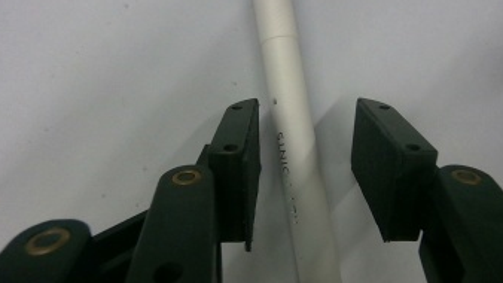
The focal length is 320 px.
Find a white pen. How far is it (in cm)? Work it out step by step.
Pixel: (289, 146)
Edge pixels: (279, 143), (314, 137)
Apparent size = sqrt((314 - 279)**2 + (143 - 137)**2) = 36 px
Actual size ~ 1.1 cm
Distance = focal length * actual size / apparent size = 320 * 1.1 / 36 = 9.8 cm
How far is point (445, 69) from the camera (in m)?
0.117
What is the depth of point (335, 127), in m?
0.114
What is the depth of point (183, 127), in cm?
11.4
